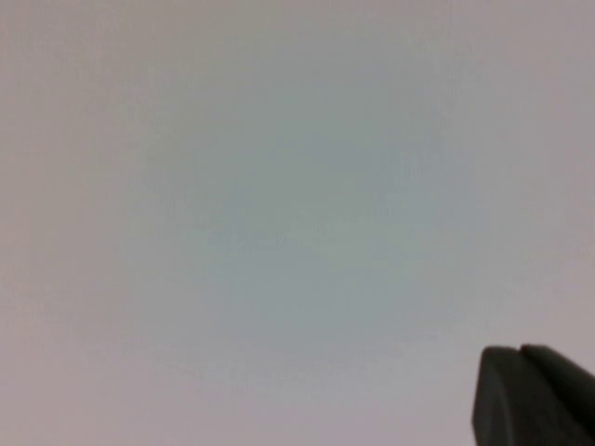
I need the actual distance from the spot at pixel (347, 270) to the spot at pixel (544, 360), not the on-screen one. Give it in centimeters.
About 29.7 cm
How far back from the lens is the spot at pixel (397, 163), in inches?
About 15.2 in
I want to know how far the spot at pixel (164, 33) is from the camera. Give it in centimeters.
About 37.6 cm
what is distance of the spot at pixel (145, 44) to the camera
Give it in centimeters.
About 37.8 cm
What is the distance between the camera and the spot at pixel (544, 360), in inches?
About 4.1 in
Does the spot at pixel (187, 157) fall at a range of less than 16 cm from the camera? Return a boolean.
False
